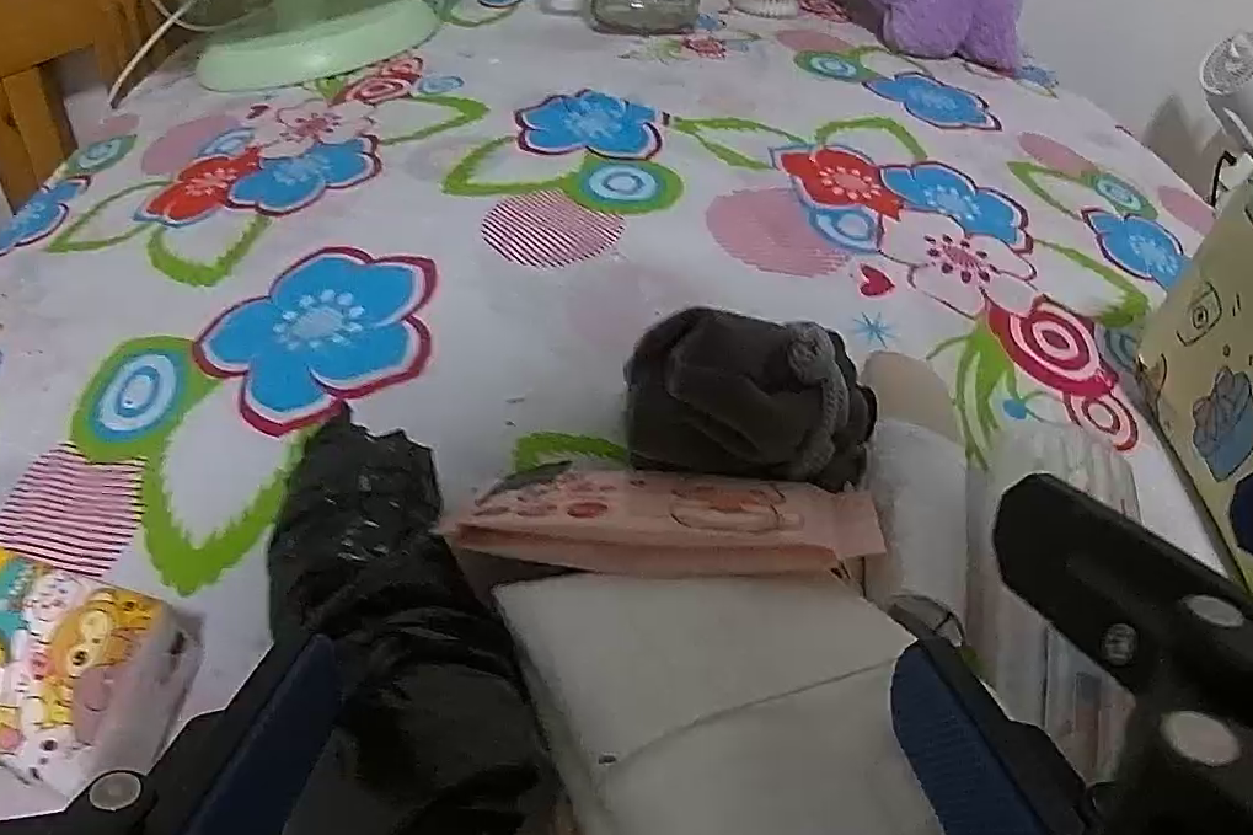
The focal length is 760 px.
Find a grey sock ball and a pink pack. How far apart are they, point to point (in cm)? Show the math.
Grey sock ball: pixel (739, 394), depth ≈ 16.1 cm
Pink pack: pixel (676, 523), depth ≈ 14.8 cm
Offset across the image ≈ 3.0 cm
Depth offset = 16.1 - 14.8 = 1.3 cm
Total distance = √(offset across the image² + depth offset²) = √(3.0² + 1.3²) = 3.3 cm
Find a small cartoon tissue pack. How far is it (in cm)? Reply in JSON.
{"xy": [37, 663], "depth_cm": 12.4}
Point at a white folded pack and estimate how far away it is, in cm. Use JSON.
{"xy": [727, 750], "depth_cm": 10.5}
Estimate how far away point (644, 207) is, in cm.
28.9
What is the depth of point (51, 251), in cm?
27.7
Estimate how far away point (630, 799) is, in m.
0.099
